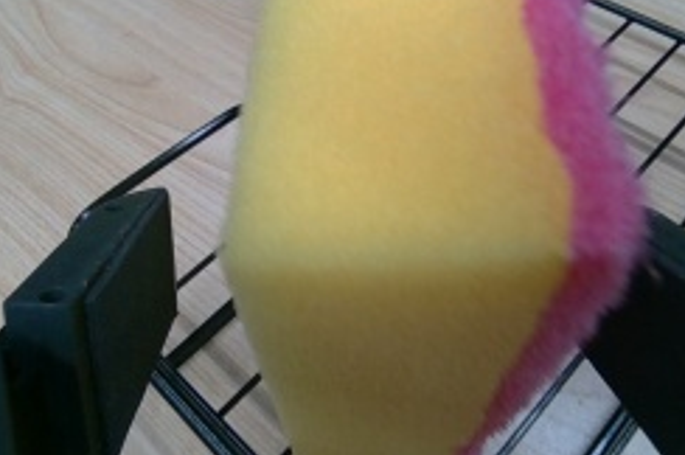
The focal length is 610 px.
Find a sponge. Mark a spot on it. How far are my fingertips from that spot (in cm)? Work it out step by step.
Where the fingertips would meet: pixel (366, 257), depth ~ 11.2 cm
Sponge: pixel (433, 223), depth ~ 4.2 cm
Forward = object depth - fingertip depth = 4.2 - 11.2 = -7.0 cm
Right of the fingertips ~ -0.1 cm
Down from the fingertips ~ -0.7 cm
Straight-line distance = sqrt(forward**2 + right**2 + down**2) = sqrt((-7.0)**2 + (-0.1)**2 + (-0.7)**2) = 7.0 cm
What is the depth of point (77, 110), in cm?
25.4
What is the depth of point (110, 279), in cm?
7.8
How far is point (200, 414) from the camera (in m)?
0.135
